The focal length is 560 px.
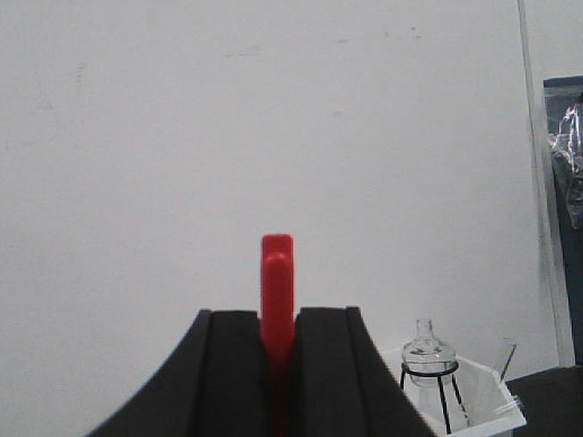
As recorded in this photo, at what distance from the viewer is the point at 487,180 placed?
1038 millimetres

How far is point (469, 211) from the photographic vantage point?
1026 mm

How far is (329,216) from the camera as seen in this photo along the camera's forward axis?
3.046 ft

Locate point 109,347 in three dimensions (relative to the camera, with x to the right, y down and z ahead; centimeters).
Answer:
(-26.3, 18.7, 80.8)

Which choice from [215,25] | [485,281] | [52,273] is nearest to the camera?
[52,273]

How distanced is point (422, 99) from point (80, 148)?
0.577m

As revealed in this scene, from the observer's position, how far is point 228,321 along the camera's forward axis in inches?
4.30

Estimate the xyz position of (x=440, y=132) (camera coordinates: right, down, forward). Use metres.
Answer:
(0.265, -0.154, 1.001)

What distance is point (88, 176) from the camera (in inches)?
31.31

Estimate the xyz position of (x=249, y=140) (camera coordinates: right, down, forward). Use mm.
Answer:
(-66, -124, 878)

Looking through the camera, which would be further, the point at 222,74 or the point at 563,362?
the point at 563,362

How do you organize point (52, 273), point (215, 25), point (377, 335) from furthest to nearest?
1. point (377, 335)
2. point (215, 25)
3. point (52, 273)

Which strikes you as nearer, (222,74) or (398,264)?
(222,74)

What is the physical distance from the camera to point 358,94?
942 mm

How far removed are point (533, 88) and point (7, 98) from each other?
89.9cm

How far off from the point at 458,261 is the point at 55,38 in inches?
29.70

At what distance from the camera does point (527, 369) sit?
107.8 centimetres

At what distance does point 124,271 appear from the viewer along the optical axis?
81.4 centimetres

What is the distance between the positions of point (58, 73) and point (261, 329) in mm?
782

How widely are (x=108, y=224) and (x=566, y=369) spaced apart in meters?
0.873

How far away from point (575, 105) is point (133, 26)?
802 mm

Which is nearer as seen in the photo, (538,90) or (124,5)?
(124,5)

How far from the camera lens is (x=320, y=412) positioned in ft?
0.264
